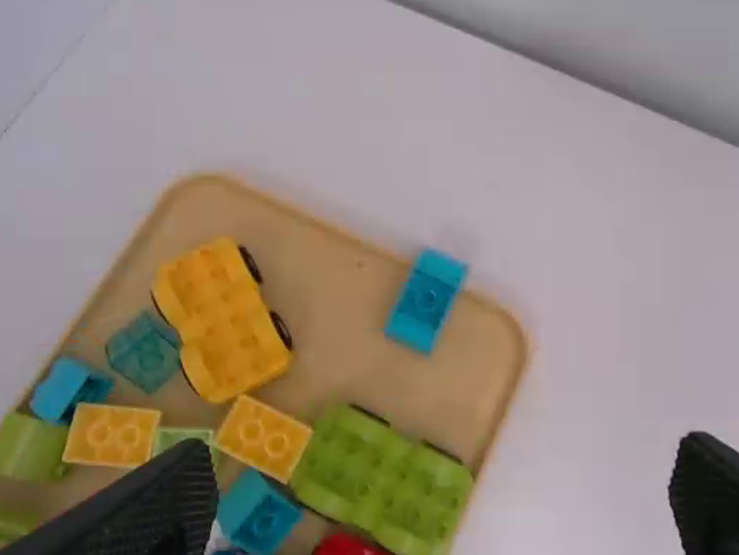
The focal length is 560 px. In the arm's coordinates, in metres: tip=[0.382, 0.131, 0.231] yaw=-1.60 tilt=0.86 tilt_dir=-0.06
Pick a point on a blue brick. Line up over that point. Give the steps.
Blue brick: at (255, 516)
Where the gripper would land: (430, 494)
Gap right in the picture ≈ -0.096 m
Gap up in the picture ≈ -0.012 m
Picture right, in the arm's axes = (cos(yaw), sin(yaw)) = (cos(-1.60), sin(-1.60)) = (-0.029, -1.000)
Picture up, in the arm's axes = (-sin(yaw), cos(yaw)) = (1.000, -0.029)
Move = gap right * picture right + gap up * picture up = -0.096 * (-0.029, -1.000) + (-0.012) * (1.000, -0.029) = (-0.009, 0.096) m
Target = tip + move = (0.382, 0.131) + (-0.009, 0.096) = (0.373, 0.227) m
Distance to move = sqrt((-0.009)^2 + 0.096^2) = 0.096 m
Lined up before the move (within 0.02 m)? 0.096 >= 0.02, so no
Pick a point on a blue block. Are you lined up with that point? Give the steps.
Blue block: at (416, 324)
Where the gripper would land: (430, 494)
Gap right in the picture ≈ -0.009 m
Gap up in the picture ≈ 0.096 m
Picture right, in the arm's axes = (cos(yaw), sin(yaw)) = (cos(-1.60), sin(-1.60)) = (-0.029, -1.000)
Picture up, in the arm's axes = (-sin(yaw), cos(yaw)) = (1.000, -0.029)
Move = gap right * picture right + gap up * picture up = -0.009 * (-0.029, -1.000) + 0.096 * (1.000, -0.029) = (0.096, 0.006) m
Target = tip + move = (0.382, 0.131) + (0.096, 0.006) = (0.478, 0.137) m
Distance to move = sqrt(0.096^2 + 0.006^2) = 0.096 m
Lined up (within 0.02 m)? 0.096 >= 0.02, so no
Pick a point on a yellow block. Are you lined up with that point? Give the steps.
Yellow block: at (255, 434)
Where the gripper would land: (430, 494)
Gap right in the picture ≈ -0.100 m
Gap up in the picture ≈ 0.031 m
Picture right, in the arm's axes = (cos(yaw), sin(yaw)) = (cos(-1.60), sin(-1.60)) = (-0.029, -1.000)
Picture up, in the arm's axes = (-sin(yaw), cos(yaw)) = (1.000, -0.029)
Move = gap right * picture right + gap up * picture up = -0.100 * (-0.029, -1.000) + 0.031 * (1.000, -0.029) = (0.034, 0.099) m
Target = tip + move = (0.382, 0.131) + (0.034, 0.099) = (0.416, 0.230) m
Distance to move = sqrt(0.034^2 + 0.099^2) = 0.105 m
Lined up (within 0.02 m)? 0.105 >= 0.02, so no
